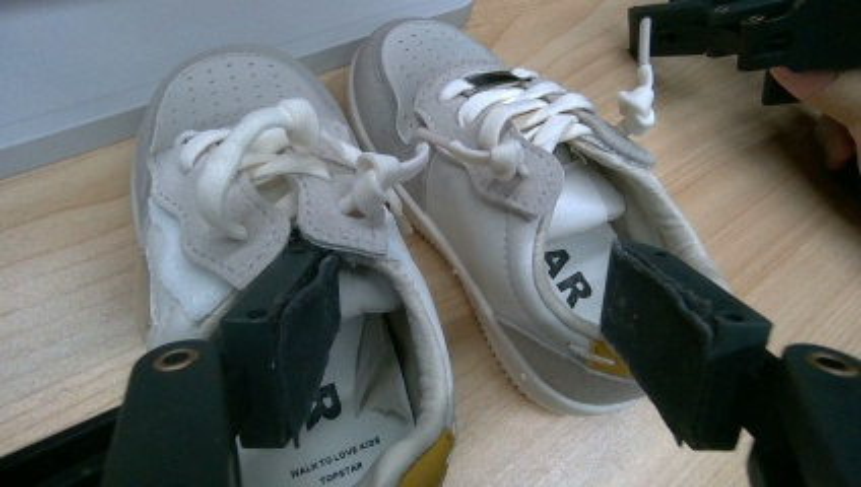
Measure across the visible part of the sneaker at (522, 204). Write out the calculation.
Actual size ≈ 7.1 cm
Edge pixels: (445, 253), (648, 125)
Size in pixels = √((648 − 445)² + (253 − 125)²) = 240 px
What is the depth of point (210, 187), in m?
0.083
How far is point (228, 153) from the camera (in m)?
0.084
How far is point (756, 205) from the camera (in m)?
0.216
